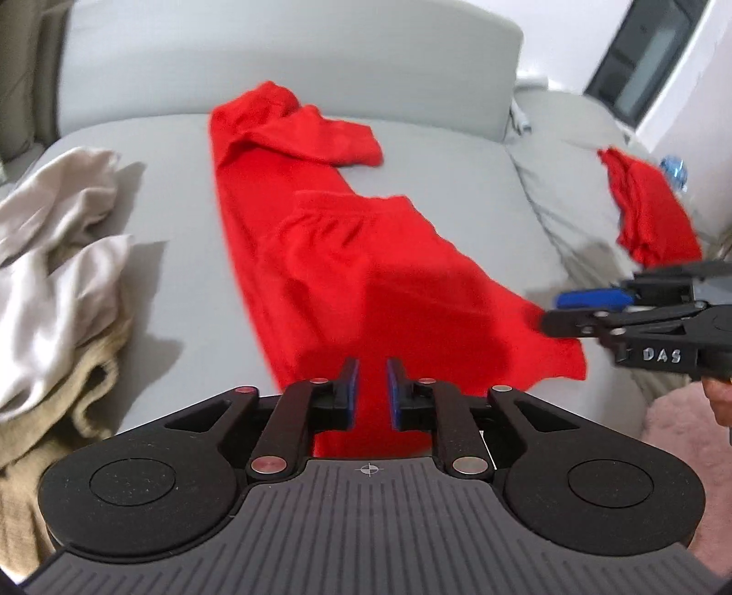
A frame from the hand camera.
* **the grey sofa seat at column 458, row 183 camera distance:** 0.445 m
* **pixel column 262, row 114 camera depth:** 0.399 m
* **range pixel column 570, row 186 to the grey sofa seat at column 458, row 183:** 0.203 m
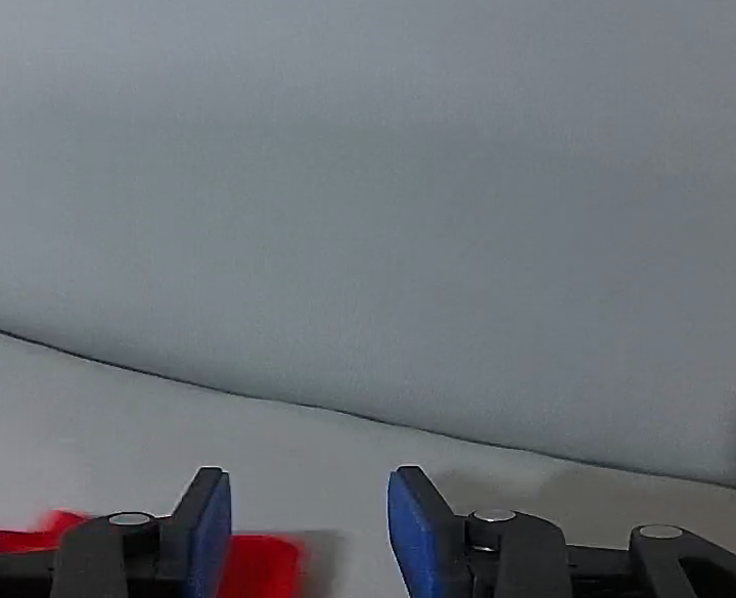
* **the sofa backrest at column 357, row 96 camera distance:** 0.277 m
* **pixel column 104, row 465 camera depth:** 0.277 m
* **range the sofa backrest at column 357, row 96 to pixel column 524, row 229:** 0.079 m
